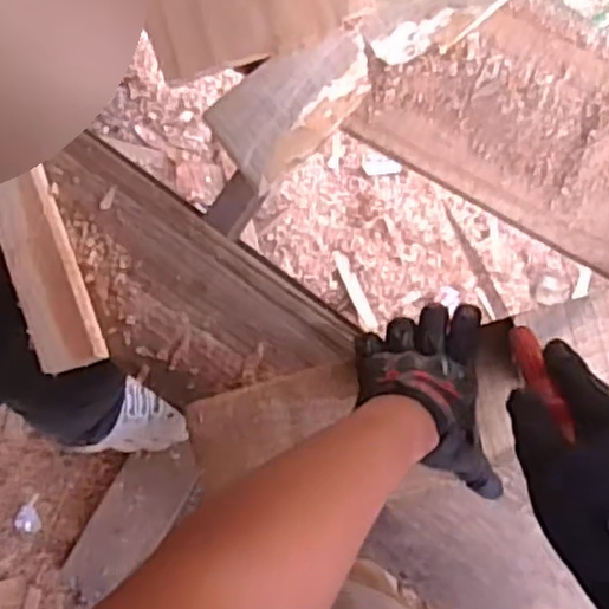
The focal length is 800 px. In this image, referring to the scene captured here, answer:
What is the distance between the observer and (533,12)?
74.8 centimetres

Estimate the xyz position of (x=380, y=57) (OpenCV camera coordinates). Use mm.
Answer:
(68, -222, 714)

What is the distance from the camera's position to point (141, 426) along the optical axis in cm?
129.9

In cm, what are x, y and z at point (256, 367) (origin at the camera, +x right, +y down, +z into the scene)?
(-4.4, 5.6, 72.3)

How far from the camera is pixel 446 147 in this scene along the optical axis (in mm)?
720

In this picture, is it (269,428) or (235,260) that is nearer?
(269,428)

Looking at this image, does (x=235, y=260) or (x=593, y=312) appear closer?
(x=593, y=312)

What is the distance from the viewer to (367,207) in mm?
1469

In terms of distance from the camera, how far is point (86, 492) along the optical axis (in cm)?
137.2

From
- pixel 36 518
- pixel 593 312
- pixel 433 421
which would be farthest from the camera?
pixel 36 518

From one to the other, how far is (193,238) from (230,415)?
172 mm

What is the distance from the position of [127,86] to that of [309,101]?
740mm

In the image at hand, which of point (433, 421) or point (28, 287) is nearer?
point (433, 421)

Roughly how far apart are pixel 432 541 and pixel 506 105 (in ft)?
1.292

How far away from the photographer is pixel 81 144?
741 mm

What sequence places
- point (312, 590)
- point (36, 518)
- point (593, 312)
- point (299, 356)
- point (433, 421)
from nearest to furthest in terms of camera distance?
point (312, 590), point (433, 421), point (593, 312), point (299, 356), point (36, 518)

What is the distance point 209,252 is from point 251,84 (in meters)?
0.155

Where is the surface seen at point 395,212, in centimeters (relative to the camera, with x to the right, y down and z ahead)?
(16.9, -17.1, 147.4)

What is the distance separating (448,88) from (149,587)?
529 mm

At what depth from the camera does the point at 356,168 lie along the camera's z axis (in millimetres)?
1499

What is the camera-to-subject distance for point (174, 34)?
2.285ft

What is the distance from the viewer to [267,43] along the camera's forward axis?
2.289 ft

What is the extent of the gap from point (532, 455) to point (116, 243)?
429 millimetres
